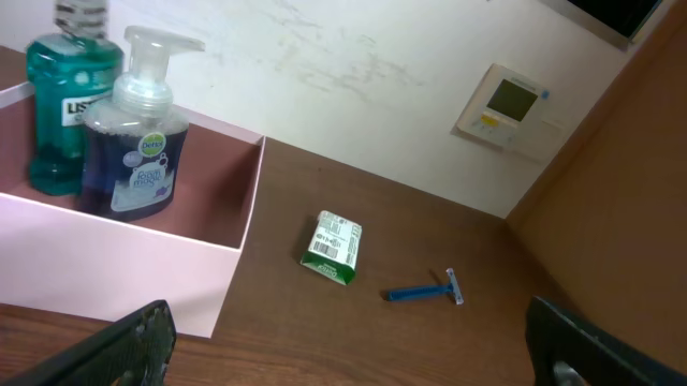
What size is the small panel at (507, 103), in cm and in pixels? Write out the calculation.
Physical span: about 12.3 cm
Opposite edges: (485, 141), (523, 78)
Span in the image = sqrt((523 - 485)^2 + (141 - 78)^2) = 74 px
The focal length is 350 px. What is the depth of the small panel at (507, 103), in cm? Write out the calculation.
Depth = focal length * physical span / span in the image = 350 * 12.3 / 74 = 58.2 cm
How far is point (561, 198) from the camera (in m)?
0.66
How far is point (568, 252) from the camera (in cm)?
61.1
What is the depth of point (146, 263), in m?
0.21
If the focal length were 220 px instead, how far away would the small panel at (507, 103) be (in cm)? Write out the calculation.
Depth = focal length * physical span / span in the image = 220 * 12.3 / 74 = 36.6 cm
